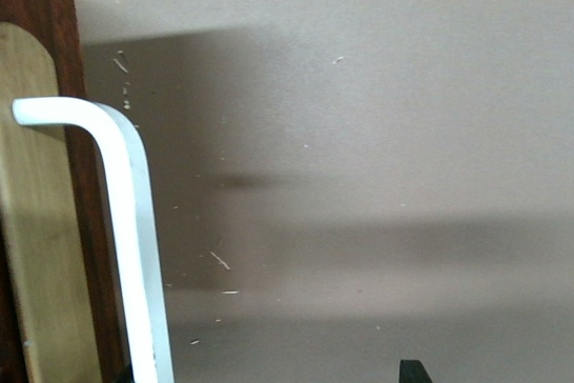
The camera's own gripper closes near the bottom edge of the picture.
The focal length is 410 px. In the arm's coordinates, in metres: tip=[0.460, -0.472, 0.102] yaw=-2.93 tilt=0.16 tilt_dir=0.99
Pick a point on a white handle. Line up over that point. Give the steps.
White handle: pixel (136, 275)
Spot straight below the gripper: (309, 274)
Gap right in the picture ≈ -0.033 m
Gap up in the picture ≈ 0.054 m
Picture right, in the arm's axes = (cos(yaw), sin(yaw)) = (cos(-2.93), sin(-2.93)) = (-0.978, -0.210)
Picture up, in the arm's axes = (-sin(yaw), cos(yaw)) = (0.210, -0.978)
Move = gap right · picture right + gap up · picture up = -0.033 · (-0.978, -0.210) + 0.054 · (0.210, -0.978) = (0.044, -0.046) m
Target = tip + move = (0.460, -0.472) + (0.044, -0.046) = (0.504, -0.518) m
Length of the move = √(0.044² + (-0.046)²) = 0.064 m
Lined up before the move (within 0.02 m)? 0.064 ≥ 0.02, so no
